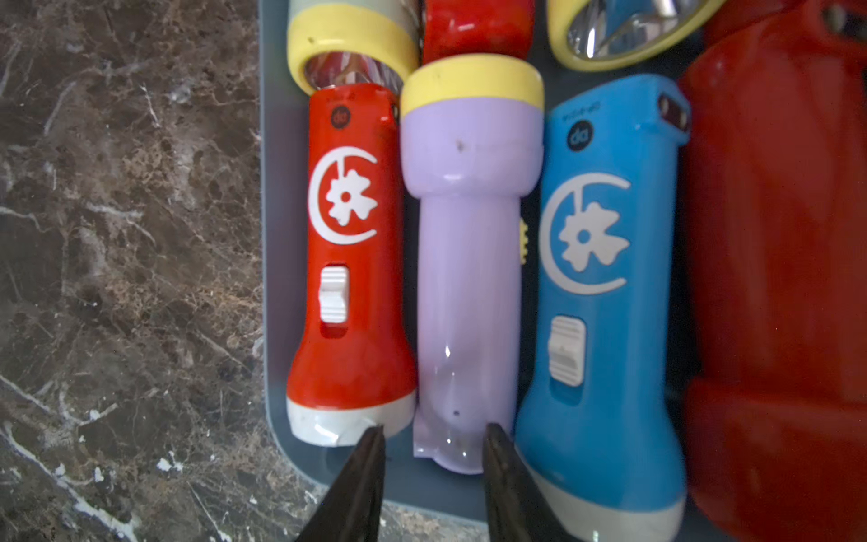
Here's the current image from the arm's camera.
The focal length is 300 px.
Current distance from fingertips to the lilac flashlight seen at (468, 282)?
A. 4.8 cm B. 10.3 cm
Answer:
A
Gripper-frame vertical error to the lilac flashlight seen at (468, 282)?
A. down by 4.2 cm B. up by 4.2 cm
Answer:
B
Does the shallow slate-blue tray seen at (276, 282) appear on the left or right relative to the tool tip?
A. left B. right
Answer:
A
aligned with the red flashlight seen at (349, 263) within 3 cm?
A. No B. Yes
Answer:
A
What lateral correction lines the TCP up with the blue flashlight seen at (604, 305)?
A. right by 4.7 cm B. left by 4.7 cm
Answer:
A
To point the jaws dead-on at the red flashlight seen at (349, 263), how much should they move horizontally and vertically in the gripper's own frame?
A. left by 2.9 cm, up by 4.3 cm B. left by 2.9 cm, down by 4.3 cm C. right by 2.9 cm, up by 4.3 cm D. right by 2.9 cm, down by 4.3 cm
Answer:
A
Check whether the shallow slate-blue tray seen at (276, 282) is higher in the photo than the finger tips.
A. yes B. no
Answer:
A
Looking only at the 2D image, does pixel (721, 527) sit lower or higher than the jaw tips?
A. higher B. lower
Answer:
B
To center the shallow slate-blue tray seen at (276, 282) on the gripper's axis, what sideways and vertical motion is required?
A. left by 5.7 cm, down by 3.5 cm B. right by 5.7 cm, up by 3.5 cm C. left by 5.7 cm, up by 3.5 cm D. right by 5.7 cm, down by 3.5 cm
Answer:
C
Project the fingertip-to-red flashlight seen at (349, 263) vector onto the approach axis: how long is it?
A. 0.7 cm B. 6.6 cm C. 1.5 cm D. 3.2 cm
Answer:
D
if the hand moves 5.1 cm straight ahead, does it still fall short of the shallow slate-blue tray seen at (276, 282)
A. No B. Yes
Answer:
A
